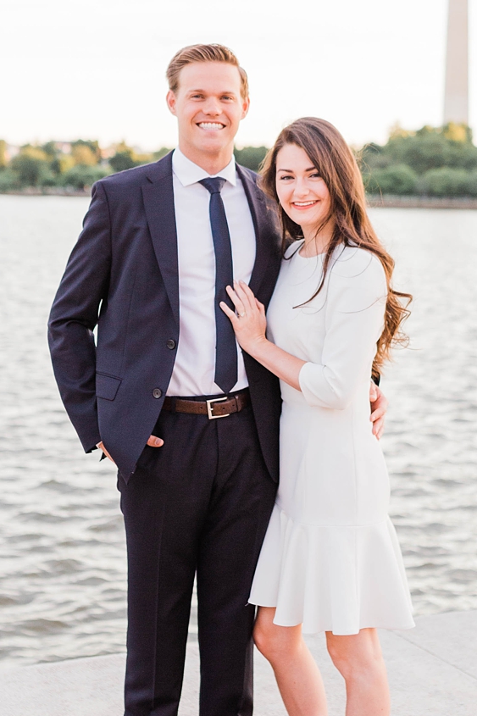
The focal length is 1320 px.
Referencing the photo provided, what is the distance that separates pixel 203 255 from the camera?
3.76 metres

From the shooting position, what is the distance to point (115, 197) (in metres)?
3.73

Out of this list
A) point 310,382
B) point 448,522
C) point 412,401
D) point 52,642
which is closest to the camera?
point 310,382

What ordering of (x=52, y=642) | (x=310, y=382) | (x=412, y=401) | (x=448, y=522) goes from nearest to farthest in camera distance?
(x=310, y=382) → (x=52, y=642) → (x=448, y=522) → (x=412, y=401)

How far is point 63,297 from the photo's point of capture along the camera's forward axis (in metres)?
3.79

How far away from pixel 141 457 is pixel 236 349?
400 millimetres

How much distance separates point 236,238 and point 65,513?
8.18 meters

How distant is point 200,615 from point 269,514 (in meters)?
0.40

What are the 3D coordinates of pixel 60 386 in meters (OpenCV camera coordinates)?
(-0.51, 0.08, 3.86)

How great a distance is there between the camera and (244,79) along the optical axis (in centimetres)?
382

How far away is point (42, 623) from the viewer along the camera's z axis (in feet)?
29.2

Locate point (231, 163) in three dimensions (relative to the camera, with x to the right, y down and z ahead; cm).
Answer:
(-2, -58, 389)

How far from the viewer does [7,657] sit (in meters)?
8.33

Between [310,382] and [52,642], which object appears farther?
[52,642]

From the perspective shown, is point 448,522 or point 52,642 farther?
point 448,522

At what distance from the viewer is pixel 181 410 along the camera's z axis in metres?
3.70

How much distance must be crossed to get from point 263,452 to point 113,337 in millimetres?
536

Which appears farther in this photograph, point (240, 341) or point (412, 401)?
point (412, 401)

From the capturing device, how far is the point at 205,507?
12.4 ft

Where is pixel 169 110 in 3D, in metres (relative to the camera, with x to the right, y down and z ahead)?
(-0.20, -0.72, 3.81)

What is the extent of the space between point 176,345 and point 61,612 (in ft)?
19.0

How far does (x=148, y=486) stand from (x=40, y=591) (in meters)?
6.05

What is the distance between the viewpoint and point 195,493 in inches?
147
